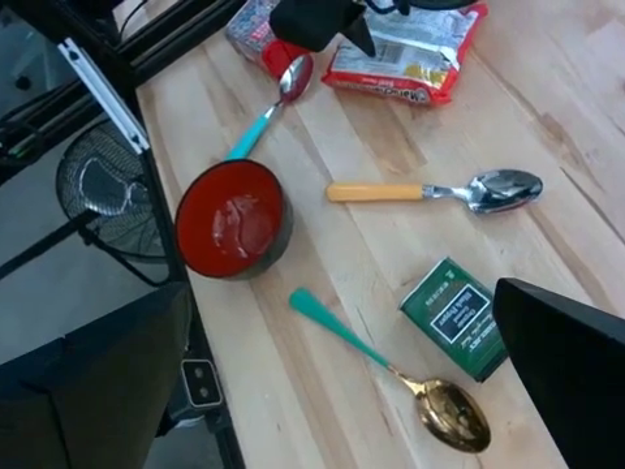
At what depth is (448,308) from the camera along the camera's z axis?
32.5cm

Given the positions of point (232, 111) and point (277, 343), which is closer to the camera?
point (277, 343)

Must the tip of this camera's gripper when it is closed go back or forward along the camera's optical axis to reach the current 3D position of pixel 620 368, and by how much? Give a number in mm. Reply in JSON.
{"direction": "back", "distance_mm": 40}

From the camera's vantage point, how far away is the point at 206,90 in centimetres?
53.7

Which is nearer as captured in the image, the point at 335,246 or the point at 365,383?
the point at 365,383

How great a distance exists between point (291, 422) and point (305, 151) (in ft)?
0.87

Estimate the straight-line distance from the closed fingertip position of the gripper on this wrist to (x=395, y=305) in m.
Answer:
0.27

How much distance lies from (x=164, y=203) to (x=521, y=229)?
385 mm

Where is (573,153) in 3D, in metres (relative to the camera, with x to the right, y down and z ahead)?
(0.221, -0.069, 0.356)

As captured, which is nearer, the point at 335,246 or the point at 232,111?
the point at 335,246

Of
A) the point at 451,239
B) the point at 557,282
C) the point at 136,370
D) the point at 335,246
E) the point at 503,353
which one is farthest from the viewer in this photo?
the point at 335,246

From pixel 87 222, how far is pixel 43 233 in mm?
813

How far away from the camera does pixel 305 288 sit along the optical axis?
40.6 centimetres

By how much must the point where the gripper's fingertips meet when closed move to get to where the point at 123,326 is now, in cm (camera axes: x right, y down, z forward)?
(-4.5, -0.1, -3.1)

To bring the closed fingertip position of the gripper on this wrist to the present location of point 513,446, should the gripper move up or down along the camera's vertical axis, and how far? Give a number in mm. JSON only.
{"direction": "down", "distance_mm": 137}

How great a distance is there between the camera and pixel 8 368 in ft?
0.21

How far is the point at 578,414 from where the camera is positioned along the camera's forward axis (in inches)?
3.13

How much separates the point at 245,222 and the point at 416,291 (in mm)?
175

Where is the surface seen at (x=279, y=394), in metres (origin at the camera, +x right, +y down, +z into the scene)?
(-0.030, 0.144, 0.383)

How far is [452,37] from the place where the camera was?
392 millimetres

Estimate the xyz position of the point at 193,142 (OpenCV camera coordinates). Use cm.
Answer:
(-14.5, -11.2, 51.6)

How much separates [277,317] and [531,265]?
0.23 m

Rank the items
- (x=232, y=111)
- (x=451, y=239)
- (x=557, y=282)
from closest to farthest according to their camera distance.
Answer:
(x=557, y=282) → (x=451, y=239) → (x=232, y=111)

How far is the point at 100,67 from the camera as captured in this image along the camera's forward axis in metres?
0.54

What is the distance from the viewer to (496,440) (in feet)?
1.03

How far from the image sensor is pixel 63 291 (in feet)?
5.42

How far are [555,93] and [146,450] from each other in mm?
421
